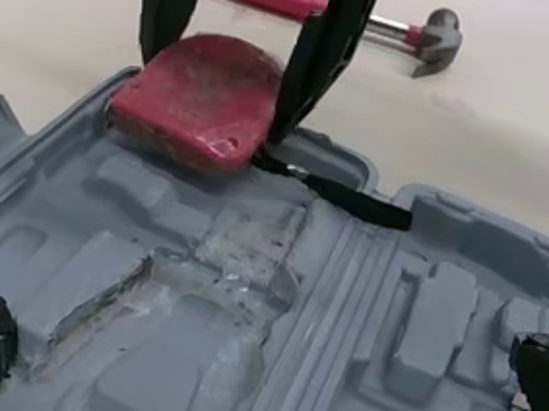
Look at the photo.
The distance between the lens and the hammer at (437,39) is 49 cm.
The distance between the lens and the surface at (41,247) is 25 cm.
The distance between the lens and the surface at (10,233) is 25 cm.
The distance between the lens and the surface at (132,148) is 31 cm.
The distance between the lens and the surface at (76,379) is 21 cm.
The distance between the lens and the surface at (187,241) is 27 cm.
